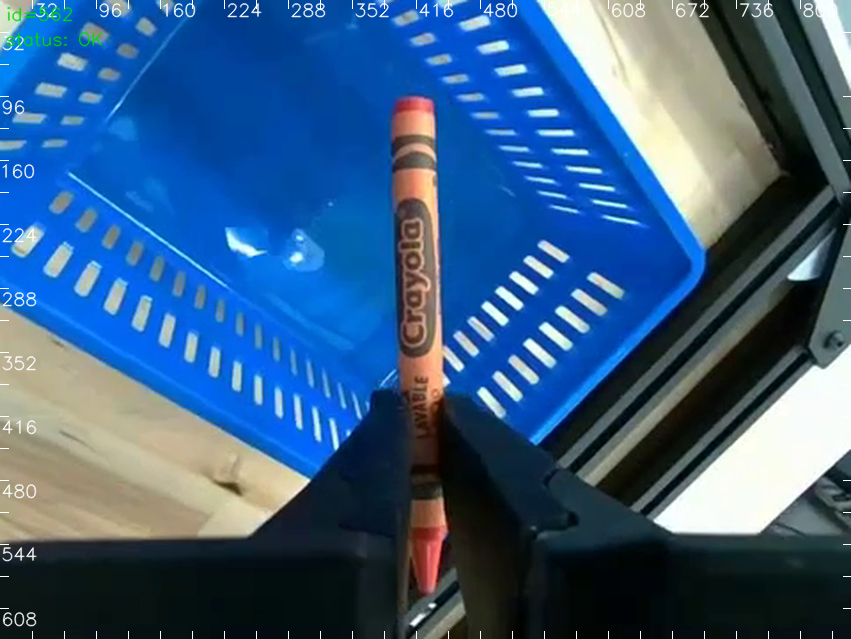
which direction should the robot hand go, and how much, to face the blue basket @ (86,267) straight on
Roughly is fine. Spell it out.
left by eight centimetres, up by two centimetres

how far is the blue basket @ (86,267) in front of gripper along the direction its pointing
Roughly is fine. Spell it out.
three centimetres

